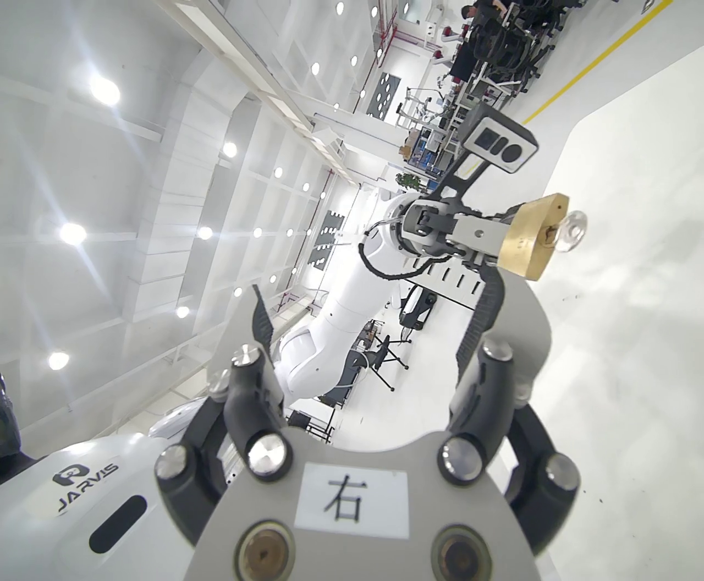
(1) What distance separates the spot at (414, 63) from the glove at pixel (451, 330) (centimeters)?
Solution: Not in frame.
(2) Work out which of the spot at (592, 328) and the brass lock is closer to the camera.
Solution: brass lock
